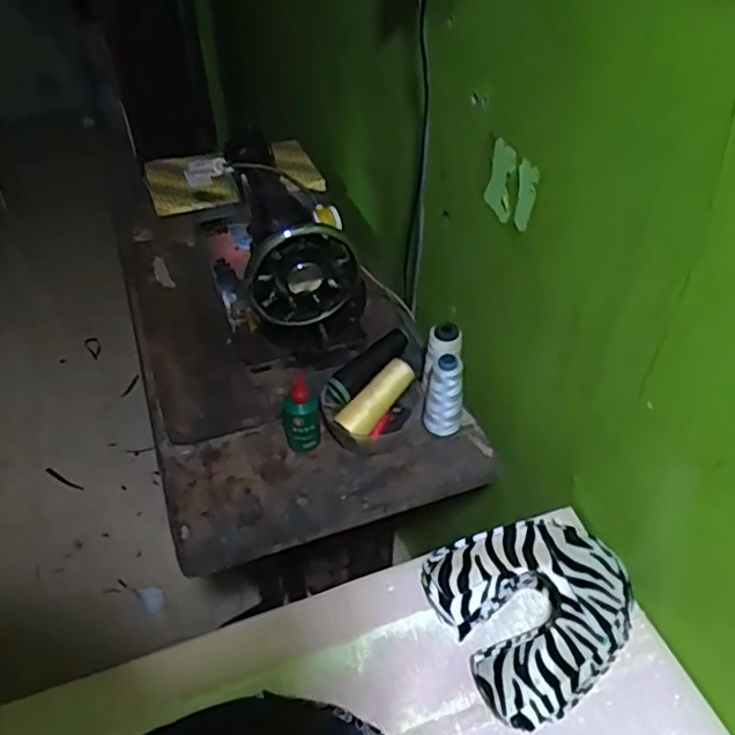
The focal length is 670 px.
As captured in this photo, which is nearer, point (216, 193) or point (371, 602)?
point (371, 602)

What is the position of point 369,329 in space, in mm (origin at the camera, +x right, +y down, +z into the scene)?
(3, -57, 1021)

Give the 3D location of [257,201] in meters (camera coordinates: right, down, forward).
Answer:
(-0.170, -0.255, 1.036)

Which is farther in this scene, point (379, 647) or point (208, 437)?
point (208, 437)

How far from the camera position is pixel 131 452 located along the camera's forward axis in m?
1.863

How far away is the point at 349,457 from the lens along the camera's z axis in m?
0.839

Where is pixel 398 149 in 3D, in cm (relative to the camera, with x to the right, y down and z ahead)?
(4.9, -35.1, 108.5)

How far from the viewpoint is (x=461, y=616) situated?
62.8 cm

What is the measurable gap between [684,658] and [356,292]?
529 millimetres

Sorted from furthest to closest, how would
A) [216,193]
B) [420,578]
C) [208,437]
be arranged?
[216,193] > [208,437] > [420,578]

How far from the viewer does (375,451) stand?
84.3cm

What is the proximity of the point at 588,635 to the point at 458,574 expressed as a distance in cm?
12.5

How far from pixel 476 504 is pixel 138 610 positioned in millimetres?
954

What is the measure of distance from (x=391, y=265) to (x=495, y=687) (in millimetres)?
929

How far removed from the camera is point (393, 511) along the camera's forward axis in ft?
2.581

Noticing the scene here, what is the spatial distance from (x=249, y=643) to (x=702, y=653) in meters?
0.417

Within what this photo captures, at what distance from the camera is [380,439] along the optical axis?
32.35 inches

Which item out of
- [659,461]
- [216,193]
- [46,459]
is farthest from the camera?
[46,459]

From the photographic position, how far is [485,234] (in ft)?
2.963

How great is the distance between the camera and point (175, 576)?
1.561m

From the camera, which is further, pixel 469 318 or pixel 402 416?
pixel 469 318

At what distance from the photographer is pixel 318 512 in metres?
0.775

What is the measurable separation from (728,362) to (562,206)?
1.213 ft
